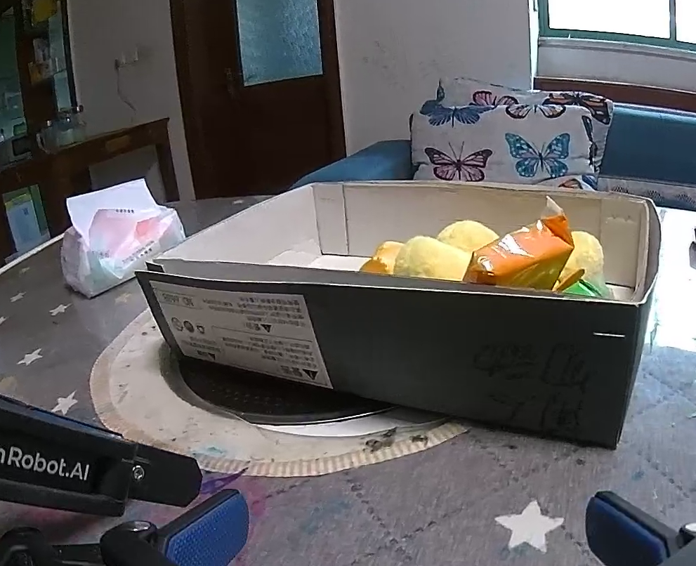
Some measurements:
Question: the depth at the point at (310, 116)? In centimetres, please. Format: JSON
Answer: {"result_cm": 240.6}

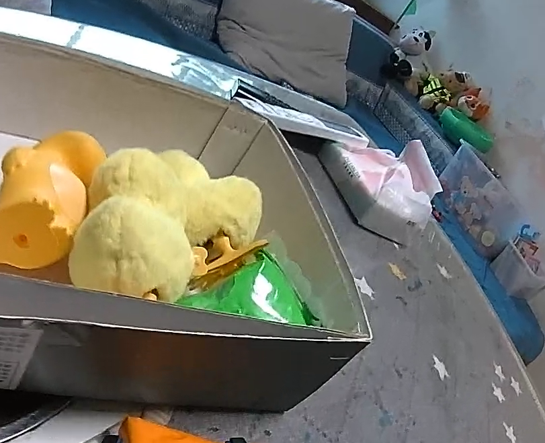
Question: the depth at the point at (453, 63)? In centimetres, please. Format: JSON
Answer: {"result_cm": 232.9}

